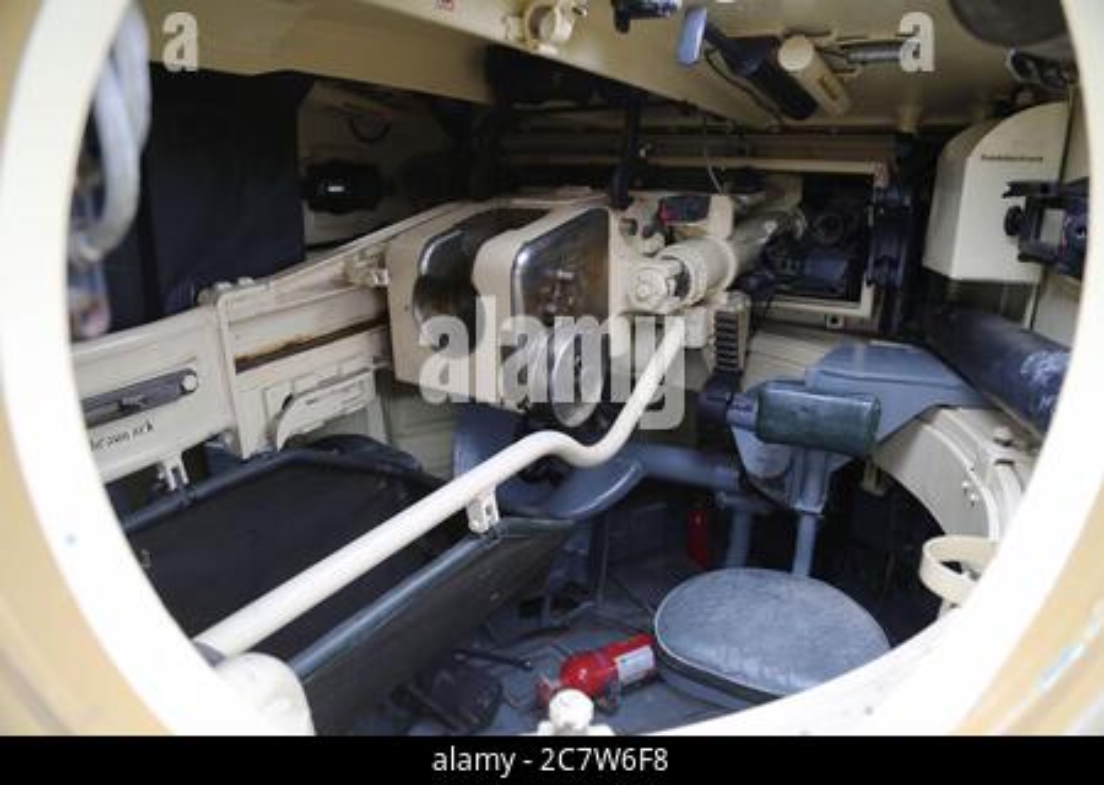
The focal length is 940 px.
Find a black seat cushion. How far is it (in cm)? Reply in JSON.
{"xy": [764, 634], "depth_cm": 141.4}
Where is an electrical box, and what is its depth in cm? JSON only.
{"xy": [985, 190], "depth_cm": 148.1}
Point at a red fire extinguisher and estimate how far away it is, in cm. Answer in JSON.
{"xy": [604, 673], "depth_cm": 160.7}
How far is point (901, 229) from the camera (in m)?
1.860
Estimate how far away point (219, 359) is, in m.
1.429
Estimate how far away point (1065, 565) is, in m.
0.788
